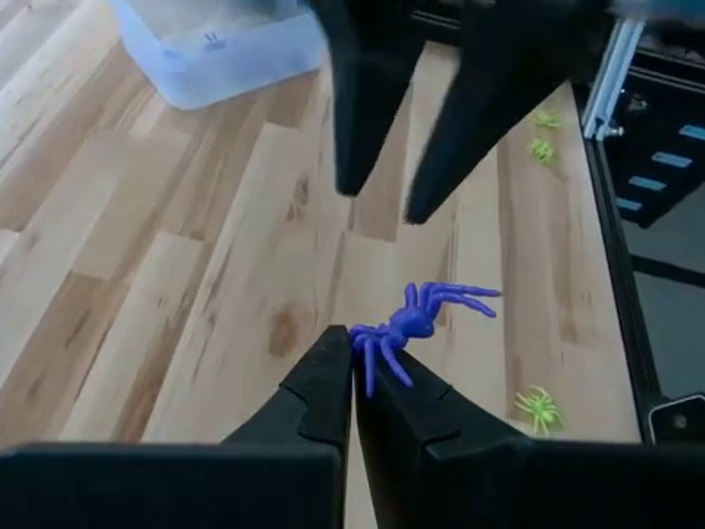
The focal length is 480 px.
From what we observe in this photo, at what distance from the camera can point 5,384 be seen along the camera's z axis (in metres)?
0.26

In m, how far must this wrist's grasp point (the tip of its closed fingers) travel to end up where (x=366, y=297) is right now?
0.24

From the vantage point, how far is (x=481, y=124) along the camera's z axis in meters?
0.16

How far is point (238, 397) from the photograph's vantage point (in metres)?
0.29

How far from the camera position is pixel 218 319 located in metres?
0.31

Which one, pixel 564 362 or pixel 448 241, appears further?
pixel 448 241

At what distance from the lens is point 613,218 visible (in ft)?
1.50

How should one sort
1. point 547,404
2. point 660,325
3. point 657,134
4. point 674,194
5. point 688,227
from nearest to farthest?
point 547,404 → point 657,134 → point 674,194 → point 660,325 → point 688,227

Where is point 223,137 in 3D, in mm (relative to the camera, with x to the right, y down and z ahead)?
(-112, -111, 408)

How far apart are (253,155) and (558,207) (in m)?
0.28

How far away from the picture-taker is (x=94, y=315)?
296 millimetres

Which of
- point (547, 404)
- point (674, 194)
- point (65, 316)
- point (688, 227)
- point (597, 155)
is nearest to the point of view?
point (65, 316)

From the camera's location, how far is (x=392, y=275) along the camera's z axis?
36.7 centimetres

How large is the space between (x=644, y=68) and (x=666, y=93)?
1.50 inches

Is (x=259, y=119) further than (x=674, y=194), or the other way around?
(x=674, y=194)

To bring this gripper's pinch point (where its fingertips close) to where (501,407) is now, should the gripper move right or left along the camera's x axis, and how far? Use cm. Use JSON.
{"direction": "right", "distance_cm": 9.8}

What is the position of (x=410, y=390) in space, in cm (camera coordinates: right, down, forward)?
(0.9, 2.0, 7.5)

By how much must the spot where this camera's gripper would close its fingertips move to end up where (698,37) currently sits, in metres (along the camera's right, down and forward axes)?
(0.098, -0.085, 0.034)

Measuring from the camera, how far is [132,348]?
0.29m

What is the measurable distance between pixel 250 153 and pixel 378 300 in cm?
17.0

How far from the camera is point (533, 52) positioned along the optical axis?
148 millimetres

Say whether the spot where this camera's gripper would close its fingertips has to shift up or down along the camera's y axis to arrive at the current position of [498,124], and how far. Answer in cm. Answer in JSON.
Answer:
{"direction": "up", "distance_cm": 6.8}

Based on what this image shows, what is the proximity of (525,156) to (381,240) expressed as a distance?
0.19 meters

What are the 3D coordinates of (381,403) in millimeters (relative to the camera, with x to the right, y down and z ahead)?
(5, 23, 81)

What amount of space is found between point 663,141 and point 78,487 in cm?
73.4

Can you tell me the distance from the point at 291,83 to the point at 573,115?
1.012 feet

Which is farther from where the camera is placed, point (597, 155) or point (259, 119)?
point (597, 155)
